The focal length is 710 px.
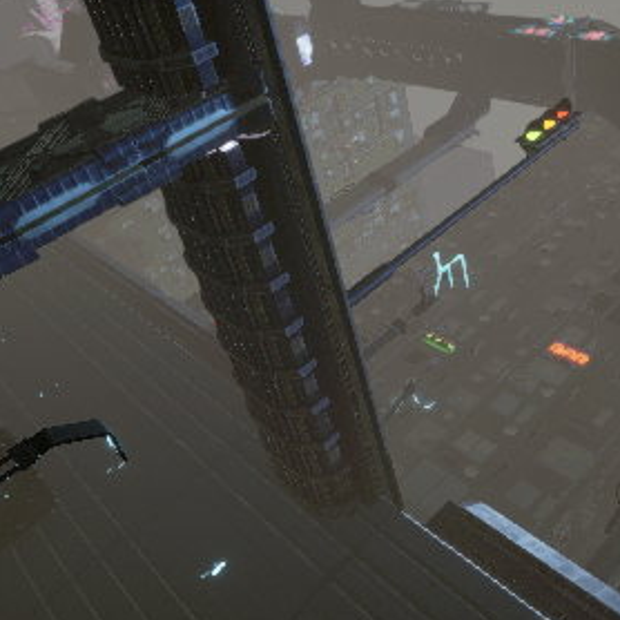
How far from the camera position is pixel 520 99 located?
151 feet

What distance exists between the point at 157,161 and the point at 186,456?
14044mm

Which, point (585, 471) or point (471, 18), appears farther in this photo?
point (471, 18)

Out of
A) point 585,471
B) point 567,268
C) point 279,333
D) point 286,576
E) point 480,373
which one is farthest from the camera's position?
point 567,268

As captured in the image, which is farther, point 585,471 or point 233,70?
point 585,471

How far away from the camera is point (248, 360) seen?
1801cm

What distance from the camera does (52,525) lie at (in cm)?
2376

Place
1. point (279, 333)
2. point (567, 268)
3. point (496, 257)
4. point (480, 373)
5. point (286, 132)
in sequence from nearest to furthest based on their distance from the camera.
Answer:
point (286, 132) → point (279, 333) → point (480, 373) → point (567, 268) → point (496, 257)

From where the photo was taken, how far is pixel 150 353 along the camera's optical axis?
29479mm

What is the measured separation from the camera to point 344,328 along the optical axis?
57.4 ft

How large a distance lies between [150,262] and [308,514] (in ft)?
171

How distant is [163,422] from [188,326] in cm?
589

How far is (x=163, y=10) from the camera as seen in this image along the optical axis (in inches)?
481

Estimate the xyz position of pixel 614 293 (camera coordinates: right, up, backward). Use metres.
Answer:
(17.14, 1.06, -39.91)

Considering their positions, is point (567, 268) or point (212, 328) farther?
point (567, 268)

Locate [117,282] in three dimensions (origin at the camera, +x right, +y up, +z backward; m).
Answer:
(-9.60, 1.51, -35.78)

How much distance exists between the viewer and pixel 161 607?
808 inches

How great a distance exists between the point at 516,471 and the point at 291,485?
1662 centimetres

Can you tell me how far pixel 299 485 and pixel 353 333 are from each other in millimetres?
6003

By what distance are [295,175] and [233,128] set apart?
6.35 feet

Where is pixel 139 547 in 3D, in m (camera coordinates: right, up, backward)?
(-5.24, -7.24, -22.78)

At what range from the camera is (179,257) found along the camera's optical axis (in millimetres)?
73473

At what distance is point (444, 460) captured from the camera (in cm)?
3400
